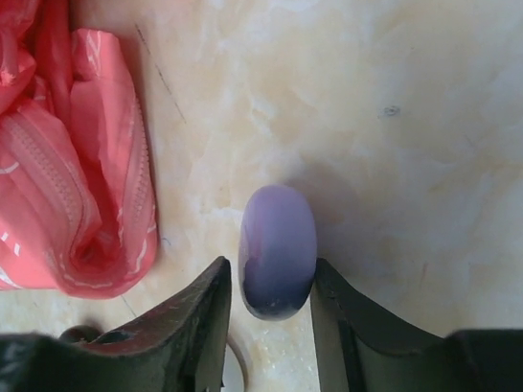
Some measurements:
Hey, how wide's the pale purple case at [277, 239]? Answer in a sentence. Edge to edge, the pale purple case at [277, 239] spans 2.9 cm.
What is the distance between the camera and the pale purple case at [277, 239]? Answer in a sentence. The camera sees the pale purple case at [277, 239] at a depth of 12.7 cm.
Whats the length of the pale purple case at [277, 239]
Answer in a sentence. End to end, the pale purple case at [277, 239] spans about 4.8 cm.
